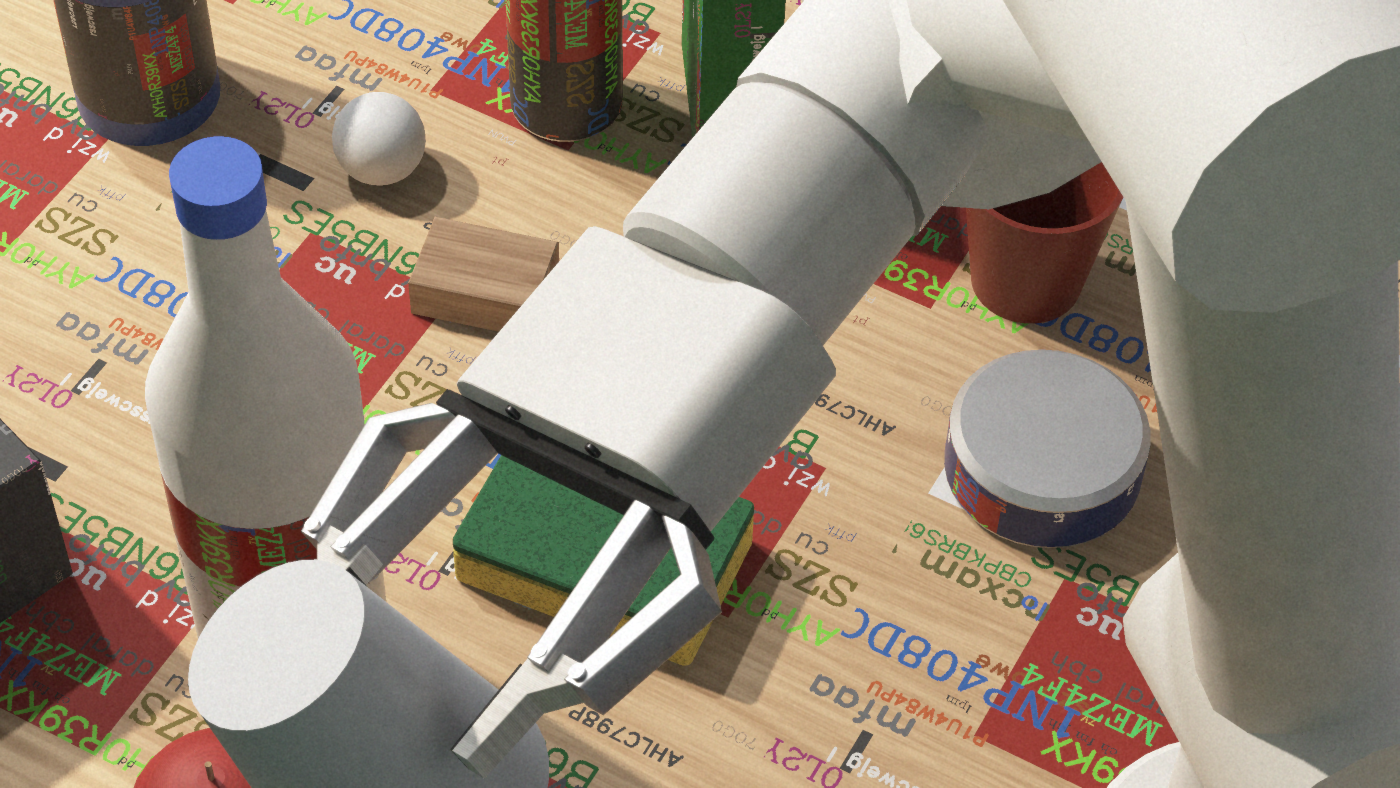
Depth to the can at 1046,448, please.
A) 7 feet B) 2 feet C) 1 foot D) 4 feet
D
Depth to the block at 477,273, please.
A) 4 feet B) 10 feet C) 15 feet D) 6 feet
A
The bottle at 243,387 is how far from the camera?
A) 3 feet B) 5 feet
A
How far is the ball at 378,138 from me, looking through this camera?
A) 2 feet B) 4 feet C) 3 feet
B
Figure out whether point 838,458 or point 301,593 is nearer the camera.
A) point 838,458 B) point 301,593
B
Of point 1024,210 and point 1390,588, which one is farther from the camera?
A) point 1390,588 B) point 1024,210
B
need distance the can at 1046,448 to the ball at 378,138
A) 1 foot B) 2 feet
A
